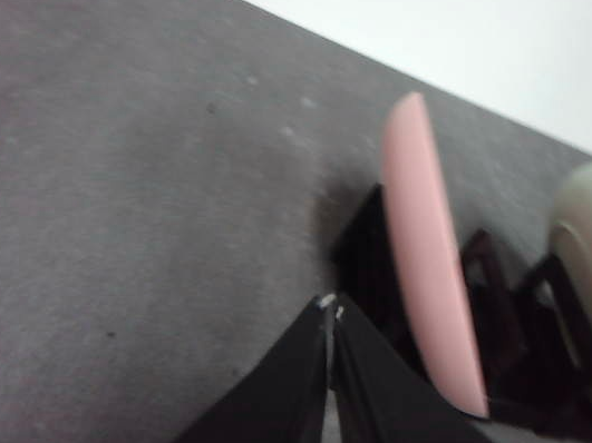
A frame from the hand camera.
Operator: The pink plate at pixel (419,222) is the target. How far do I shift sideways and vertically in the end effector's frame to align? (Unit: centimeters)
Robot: right: 4.1 and down: 2.7
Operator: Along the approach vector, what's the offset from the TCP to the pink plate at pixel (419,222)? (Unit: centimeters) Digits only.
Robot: 11.2
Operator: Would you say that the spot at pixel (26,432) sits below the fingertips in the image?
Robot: yes
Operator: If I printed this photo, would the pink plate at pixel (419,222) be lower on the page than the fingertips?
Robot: no
